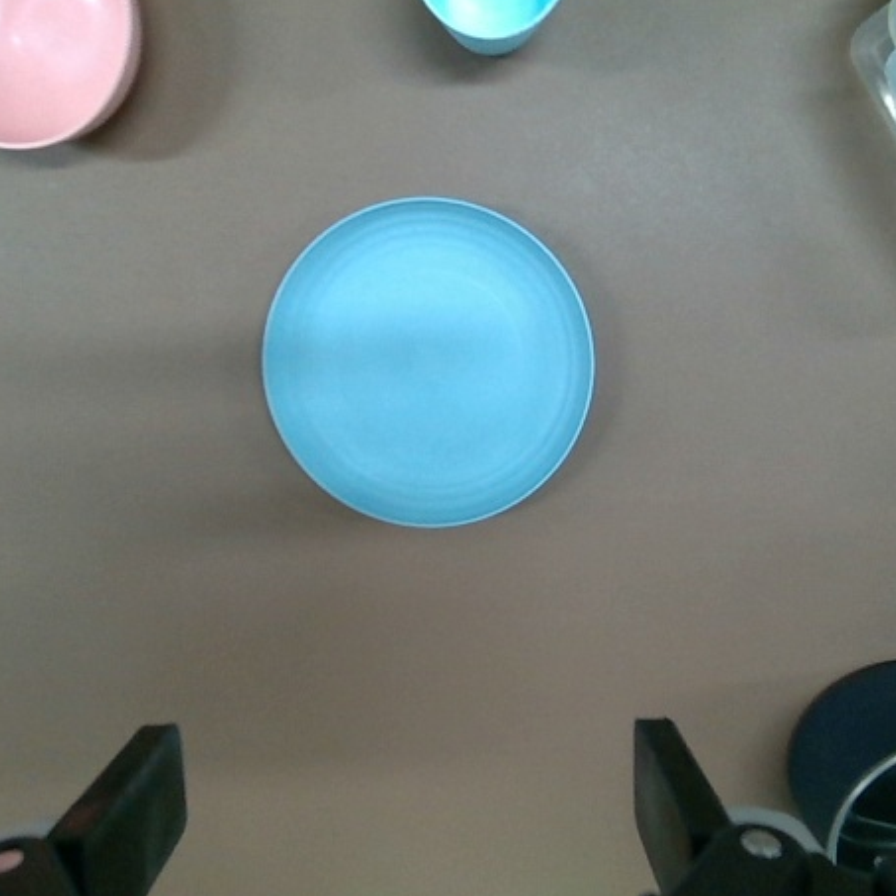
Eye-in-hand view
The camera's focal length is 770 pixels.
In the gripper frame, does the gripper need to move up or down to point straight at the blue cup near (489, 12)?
Up
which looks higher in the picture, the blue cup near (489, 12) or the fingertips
The blue cup near (489, 12)
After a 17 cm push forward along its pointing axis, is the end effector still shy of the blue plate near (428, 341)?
yes
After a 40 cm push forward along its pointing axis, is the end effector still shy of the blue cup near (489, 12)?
no
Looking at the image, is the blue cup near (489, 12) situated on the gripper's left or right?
Right!
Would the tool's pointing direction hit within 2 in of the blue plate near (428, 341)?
no
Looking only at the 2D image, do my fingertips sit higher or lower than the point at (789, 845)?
Higher
